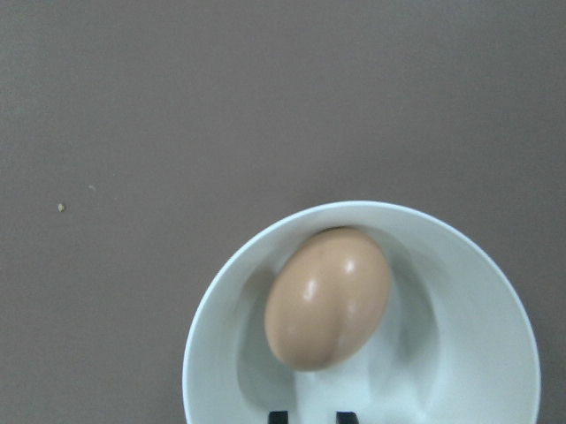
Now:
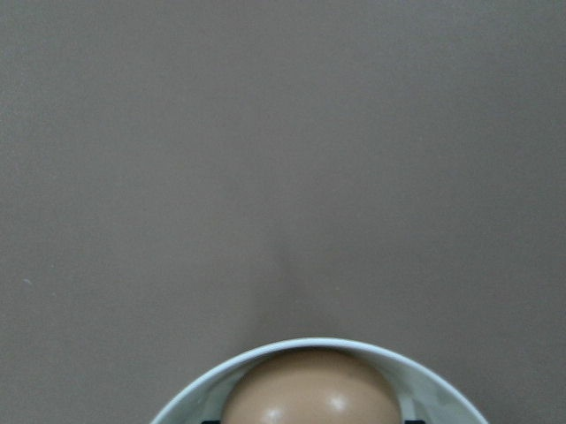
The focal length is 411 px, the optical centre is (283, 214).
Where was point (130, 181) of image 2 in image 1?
[181, 100]
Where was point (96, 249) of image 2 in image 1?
[153, 159]
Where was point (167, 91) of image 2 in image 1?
[213, 22]
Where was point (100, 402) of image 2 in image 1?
[158, 289]
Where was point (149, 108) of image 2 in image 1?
[197, 37]
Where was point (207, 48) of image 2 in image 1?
out of view
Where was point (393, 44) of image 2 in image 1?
out of view
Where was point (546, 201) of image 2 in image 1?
[546, 119]
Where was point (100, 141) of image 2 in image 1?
[154, 66]
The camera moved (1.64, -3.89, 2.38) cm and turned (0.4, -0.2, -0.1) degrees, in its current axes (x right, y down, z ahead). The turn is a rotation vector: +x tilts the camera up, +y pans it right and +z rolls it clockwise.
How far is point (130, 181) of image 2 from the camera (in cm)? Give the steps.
Match in image 1: (181, 100)
Lens distortion: small
Corrected for the turn = (181, 100) rotated by (-0.4, 0.2, 0.1) degrees = (183, 103)
Parallax in y = 103 - 181 = -78 px
Pixels from centre = 103 - 214 = -111 px
Depth = (focal length · move down - pixels from centre · move ahead) / parallax = (411 · (-3.89) - (-111) · 2.38) / (-78) = (-1598.79 - (-264.18)) / (-78) = -1334.61 / (-78) = 17.1 cm
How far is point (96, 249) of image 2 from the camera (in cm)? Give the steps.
Match in image 1: (153, 159)
Lens distortion: small
Corrected for the turn = (153, 159) rotated by (-0.4, 0.2, 0.1) degrees = (155, 162)
Parallax in y = 162 - 249 = -87 px
Pixels from centre = 162 - 214 = -52 px
Depth = (focal length · move down - pixels from centre · move ahead) / parallax = (411 · (-3.89) - (-52) · 2.38) / (-87) = (-1598.79 - (-123.76)) / (-87) = -1475.03 / (-87) = 17.0 cm
